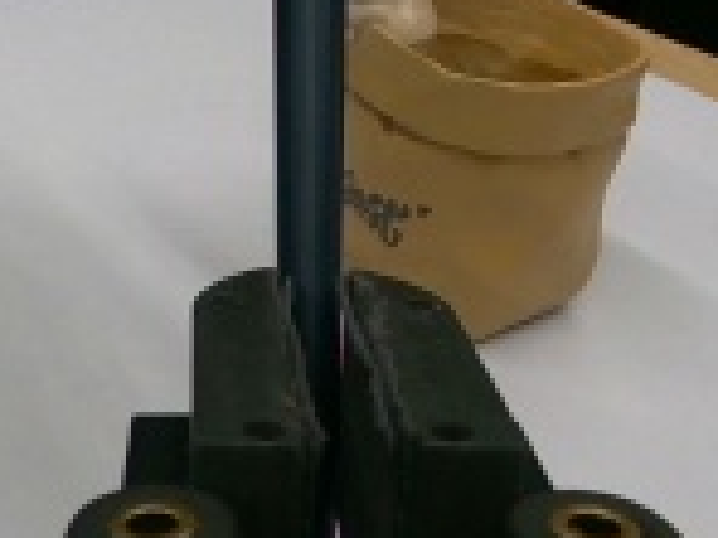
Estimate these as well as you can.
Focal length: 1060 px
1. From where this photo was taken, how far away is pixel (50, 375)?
258 millimetres
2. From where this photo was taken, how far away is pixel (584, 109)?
261 millimetres
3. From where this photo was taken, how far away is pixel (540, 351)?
295 millimetres
